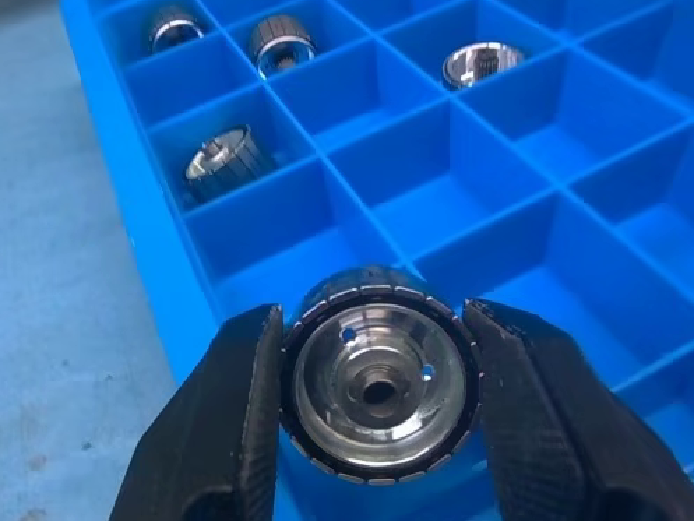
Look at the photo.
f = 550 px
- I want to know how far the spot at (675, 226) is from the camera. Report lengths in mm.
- 177 millimeters.
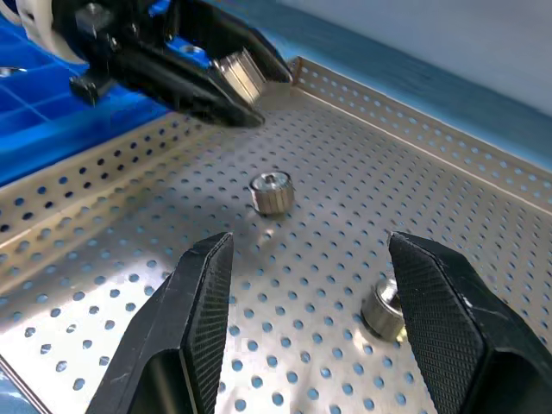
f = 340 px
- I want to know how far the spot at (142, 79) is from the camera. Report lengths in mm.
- 162 millimeters.
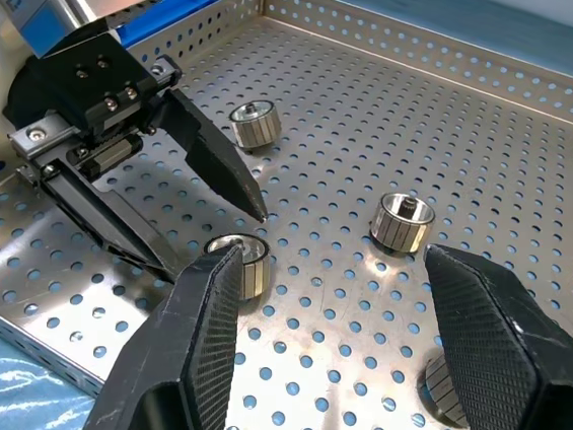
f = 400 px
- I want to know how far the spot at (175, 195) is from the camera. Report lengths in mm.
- 261 millimeters.
